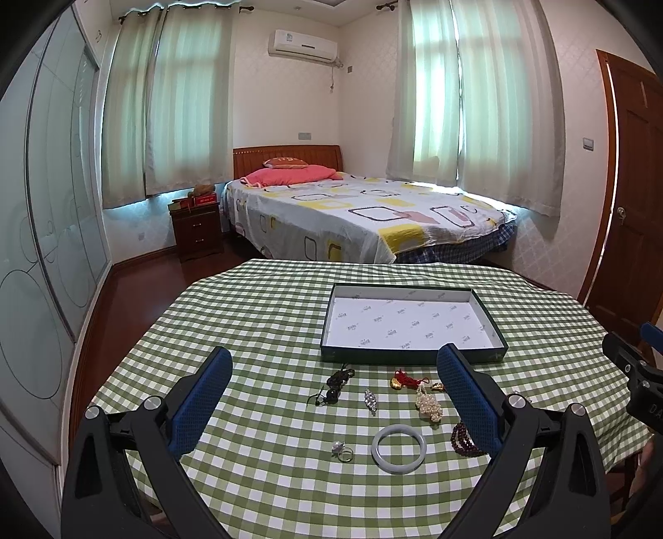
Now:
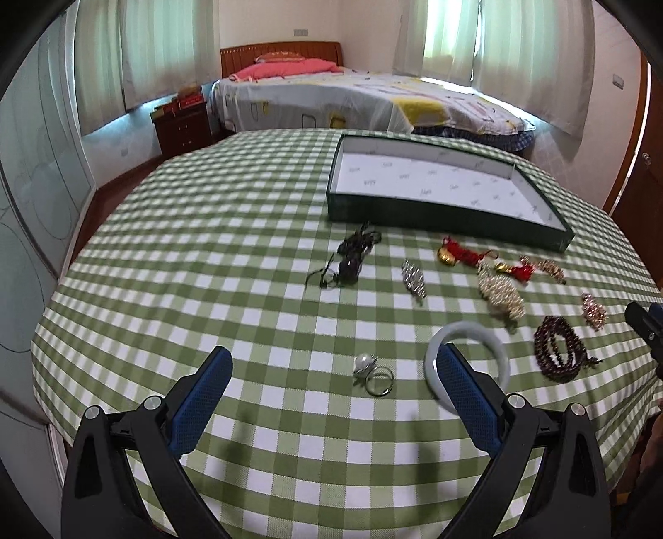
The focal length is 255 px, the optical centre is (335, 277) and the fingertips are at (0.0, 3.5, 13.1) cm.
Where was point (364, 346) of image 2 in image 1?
[338, 437]
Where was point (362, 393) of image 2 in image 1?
[336, 460]
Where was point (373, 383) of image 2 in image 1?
[342, 455]
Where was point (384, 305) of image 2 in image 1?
[352, 415]
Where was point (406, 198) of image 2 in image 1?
[373, 348]
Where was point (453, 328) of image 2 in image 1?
[390, 428]
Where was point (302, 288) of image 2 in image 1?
[305, 405]
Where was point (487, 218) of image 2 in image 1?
[431, 353]
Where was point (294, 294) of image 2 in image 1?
[300, 409]
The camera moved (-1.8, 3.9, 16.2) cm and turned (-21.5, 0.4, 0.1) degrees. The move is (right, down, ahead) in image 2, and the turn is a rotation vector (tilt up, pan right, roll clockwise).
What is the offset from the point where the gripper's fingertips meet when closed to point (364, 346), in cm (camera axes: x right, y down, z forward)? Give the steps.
In image 1: (338, 437)
Lens distortion: large, but it mostly cancels out here
Without the rotation = (338, 437) rotated by (21.5, -0.4, -0.1) degrees = (336, 325)
Disparity in x = 336 - 364 = -28 px
Pixels from centre = 336 - 335 = 1 px
Depth = (focal length × move right - pixels from centre × move ahead) / disparity = (255 × (-1.8) - 1 × 16.2) / (-28) = (-459 - 16.2) / (-28) = -475.2 / (-28) = 17.0 cm
Right of the camera = (x - centre x) × depth / focal length = (364 - 335) × 17.0 / 255 = 1.9 cm
Down from the camera = (y - centre y) × depth / focal length = (346 - 277) × 17.0 / 255 = 4.6 cm
Offset = (right, down, depth) - fingertips = (1.9, 4.6, 17.0) - (0.0, 3.5, 13.1) = (1.9, 1.1, 3.9) cm
Between the fingers? no
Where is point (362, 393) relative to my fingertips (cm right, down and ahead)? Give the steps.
In image 1: (336, 460)
Lens distortion: too large to triangulate
Estimated depth ≈ 15.0 cm
Right of the camera ≈ 1.8 cm
Down from the camera ≈ 7.4 cm
Offset = (right, down, depth) - fingertips = (1.8, 7.4, 15.0) - (0.0, 3.5, 13.1) = (1.8, 3.9, 1.9) cm
Between the fingers? no
